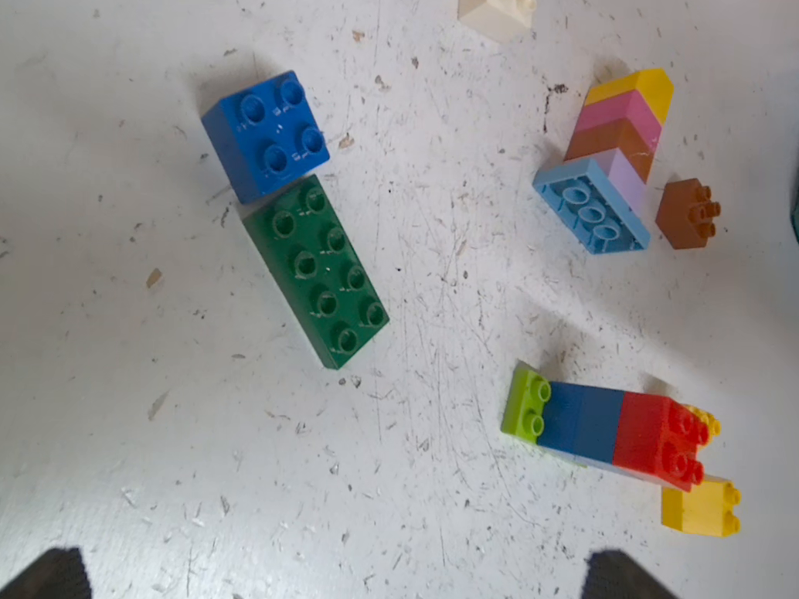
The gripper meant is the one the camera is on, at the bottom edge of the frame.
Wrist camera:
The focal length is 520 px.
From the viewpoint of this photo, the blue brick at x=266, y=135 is 17.3 cm away.
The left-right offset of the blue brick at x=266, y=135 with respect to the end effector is 2.3 cm left.
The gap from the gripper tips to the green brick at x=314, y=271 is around 10.8 cm.
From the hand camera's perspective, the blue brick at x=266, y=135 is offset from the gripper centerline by 5.2 cm up.
